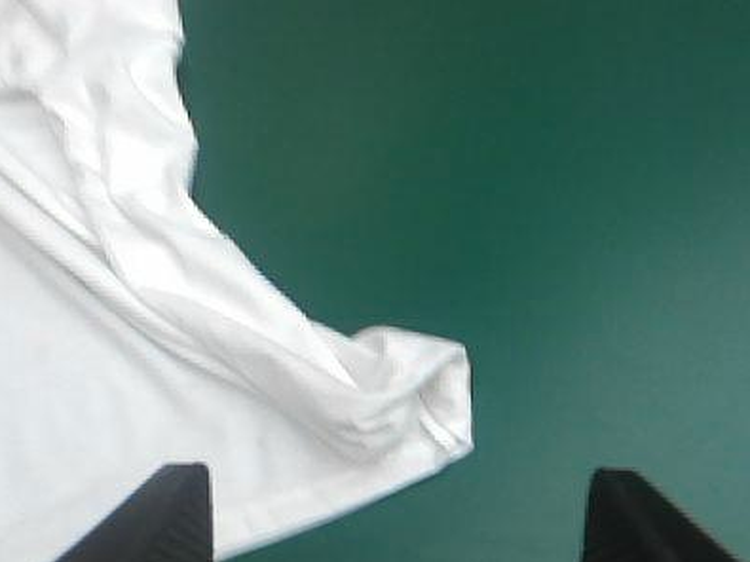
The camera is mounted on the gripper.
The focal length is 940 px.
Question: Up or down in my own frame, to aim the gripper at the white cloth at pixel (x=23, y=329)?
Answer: Down.

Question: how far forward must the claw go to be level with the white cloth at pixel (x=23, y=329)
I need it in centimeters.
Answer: About 37.2 cm.

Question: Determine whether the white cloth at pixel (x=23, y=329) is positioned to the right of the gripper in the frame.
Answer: no

